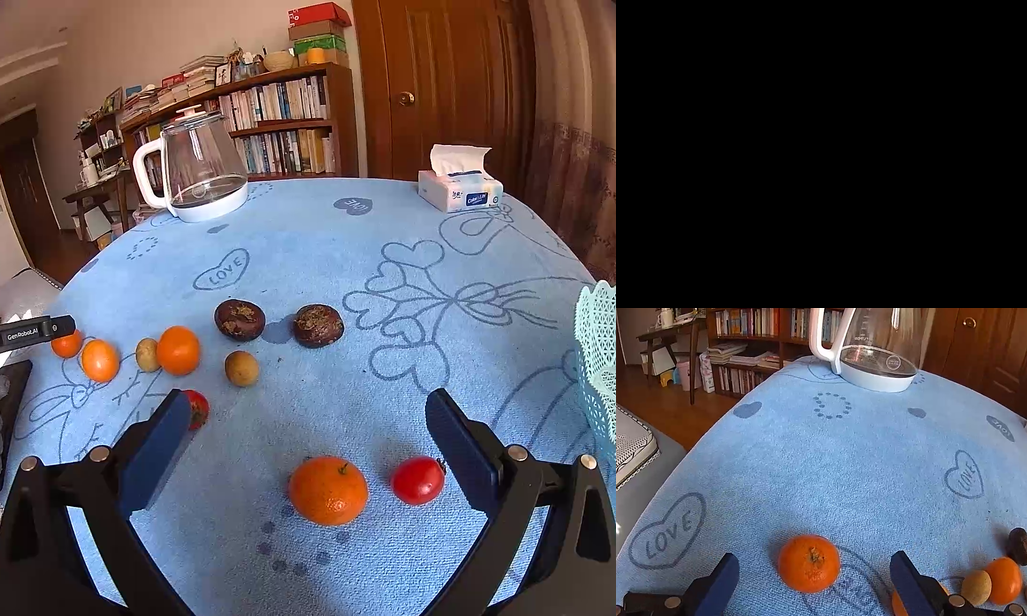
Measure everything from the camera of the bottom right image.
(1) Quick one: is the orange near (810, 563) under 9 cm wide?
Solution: Yes
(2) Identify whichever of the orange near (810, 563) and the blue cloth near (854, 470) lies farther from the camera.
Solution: The blue cloth
